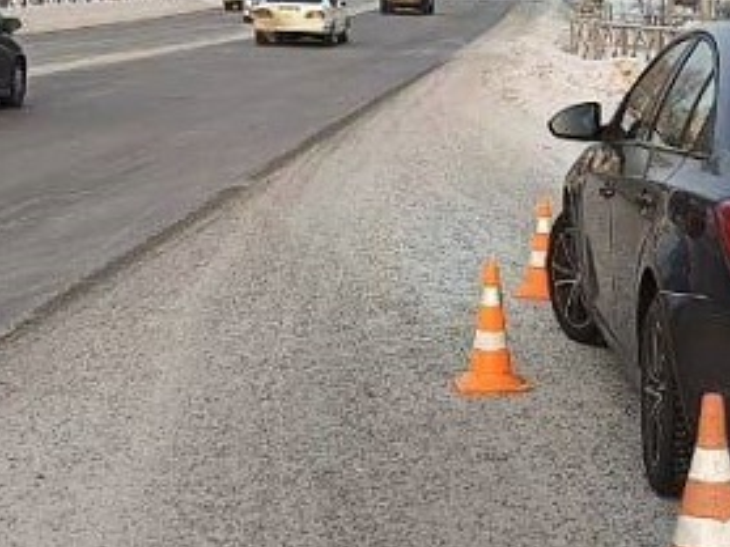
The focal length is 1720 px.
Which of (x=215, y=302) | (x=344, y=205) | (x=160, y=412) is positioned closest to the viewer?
(x=160, y=412)

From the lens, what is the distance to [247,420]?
645cm

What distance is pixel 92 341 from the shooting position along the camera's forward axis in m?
7.85

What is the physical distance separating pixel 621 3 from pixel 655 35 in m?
18.4

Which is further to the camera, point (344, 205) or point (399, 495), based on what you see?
point (344, 205)

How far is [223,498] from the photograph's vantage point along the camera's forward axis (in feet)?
18.0

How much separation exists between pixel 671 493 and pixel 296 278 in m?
4.38

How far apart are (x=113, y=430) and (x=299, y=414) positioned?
0.69m

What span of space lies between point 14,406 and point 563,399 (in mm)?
2107

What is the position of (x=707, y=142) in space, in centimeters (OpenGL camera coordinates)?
(111, 42, -547)

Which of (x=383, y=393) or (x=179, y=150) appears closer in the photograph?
(x=383, y=393)

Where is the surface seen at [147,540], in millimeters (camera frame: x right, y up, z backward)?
(-624, -773, -5088)

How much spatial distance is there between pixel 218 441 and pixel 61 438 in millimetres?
553

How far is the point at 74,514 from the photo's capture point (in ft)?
17.5

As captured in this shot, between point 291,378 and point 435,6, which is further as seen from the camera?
point 435,6

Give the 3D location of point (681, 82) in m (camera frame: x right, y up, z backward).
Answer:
(1.17, 0.71, -6.28)

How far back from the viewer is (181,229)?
36.8 ft

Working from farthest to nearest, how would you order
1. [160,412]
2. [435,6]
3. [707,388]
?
[435,6]
[160,412]
[707,388]

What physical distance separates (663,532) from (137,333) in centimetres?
354

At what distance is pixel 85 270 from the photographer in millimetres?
9707

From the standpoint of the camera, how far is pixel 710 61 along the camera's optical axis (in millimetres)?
5992

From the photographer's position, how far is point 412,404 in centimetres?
667

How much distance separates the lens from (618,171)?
6444mm
